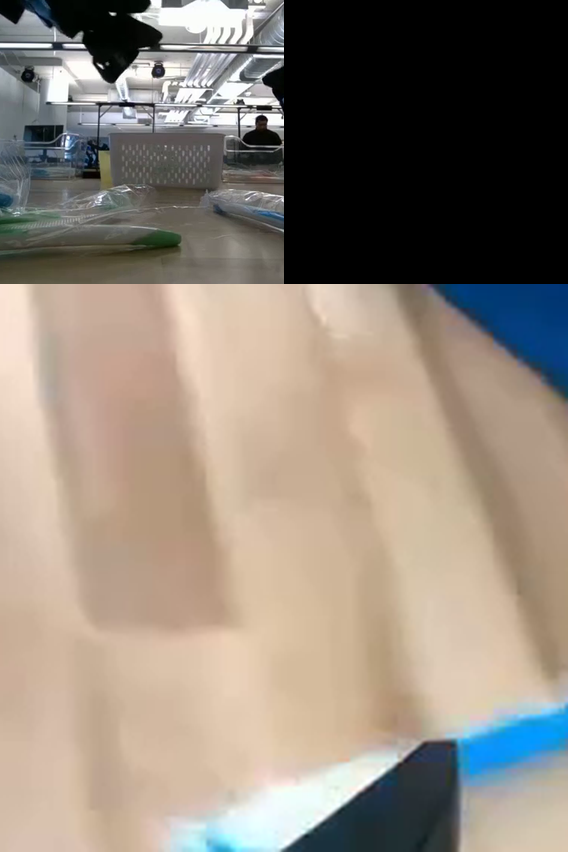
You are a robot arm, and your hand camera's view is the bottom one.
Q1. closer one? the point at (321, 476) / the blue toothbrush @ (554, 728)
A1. blue toothbrush @ (554, 728)

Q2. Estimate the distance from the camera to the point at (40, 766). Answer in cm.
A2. 25.0

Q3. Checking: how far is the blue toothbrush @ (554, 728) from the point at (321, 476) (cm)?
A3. 11.3

